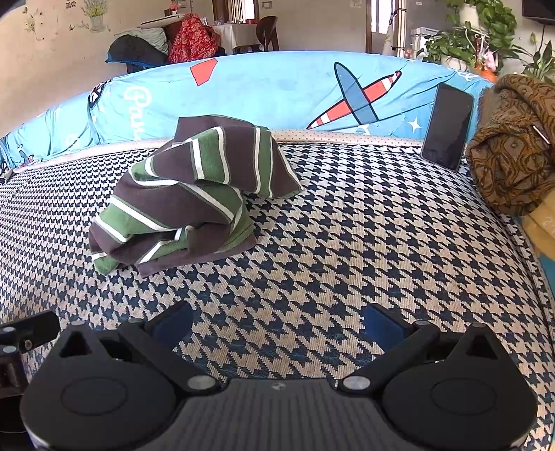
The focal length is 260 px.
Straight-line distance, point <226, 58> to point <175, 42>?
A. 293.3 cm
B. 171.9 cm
B
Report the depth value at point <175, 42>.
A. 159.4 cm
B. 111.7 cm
A
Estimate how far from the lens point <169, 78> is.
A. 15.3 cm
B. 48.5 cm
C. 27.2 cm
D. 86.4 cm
B
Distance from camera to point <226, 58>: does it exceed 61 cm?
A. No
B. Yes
A
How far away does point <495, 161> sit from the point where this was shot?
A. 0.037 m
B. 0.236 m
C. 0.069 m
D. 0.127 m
B
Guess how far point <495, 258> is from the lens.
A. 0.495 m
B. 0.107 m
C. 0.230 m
C
